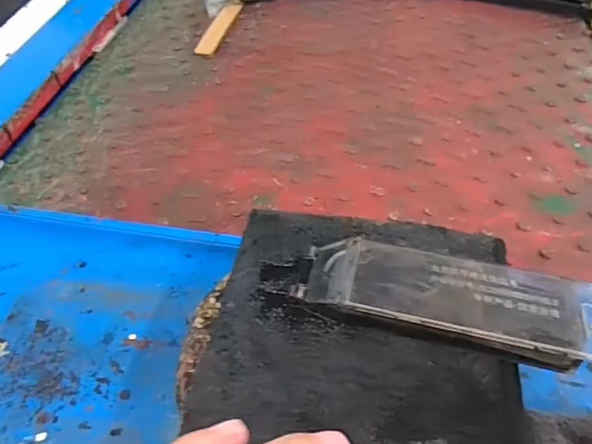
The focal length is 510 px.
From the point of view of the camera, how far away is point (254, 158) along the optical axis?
48.3cm

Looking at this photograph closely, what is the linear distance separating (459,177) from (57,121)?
414 mm

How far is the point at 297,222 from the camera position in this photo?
316mm

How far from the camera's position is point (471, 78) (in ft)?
1.825

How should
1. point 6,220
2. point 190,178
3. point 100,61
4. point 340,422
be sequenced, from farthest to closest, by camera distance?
1. point 100,61
2. point 190,178
3. point 6,220
4. point 340,422

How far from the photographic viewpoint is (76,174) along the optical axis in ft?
1.573

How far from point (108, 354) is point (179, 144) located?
0.762ft

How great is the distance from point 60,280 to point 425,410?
0.271m

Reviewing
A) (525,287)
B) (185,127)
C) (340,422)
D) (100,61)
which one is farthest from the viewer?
(100,61)

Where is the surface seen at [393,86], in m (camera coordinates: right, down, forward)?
(0.105, -0.147, 0.545)

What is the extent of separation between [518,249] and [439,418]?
0.207 metres

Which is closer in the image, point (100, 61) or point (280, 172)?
point (280, 172)

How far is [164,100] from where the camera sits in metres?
0.553

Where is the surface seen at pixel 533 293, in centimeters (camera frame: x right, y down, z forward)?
(11.8, 3.6, 25.7)

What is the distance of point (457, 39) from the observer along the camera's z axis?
60.9cm

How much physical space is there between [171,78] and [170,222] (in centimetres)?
22.5

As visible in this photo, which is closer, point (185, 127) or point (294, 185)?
point (294, 185)

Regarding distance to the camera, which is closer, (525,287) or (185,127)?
(525,287)

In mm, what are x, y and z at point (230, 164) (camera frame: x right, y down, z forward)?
(-62, -54, 479)

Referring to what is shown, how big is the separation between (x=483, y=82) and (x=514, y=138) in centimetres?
9.4

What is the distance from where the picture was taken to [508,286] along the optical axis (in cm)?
26.1

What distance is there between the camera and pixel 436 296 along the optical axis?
25.9cm

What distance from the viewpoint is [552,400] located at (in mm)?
309
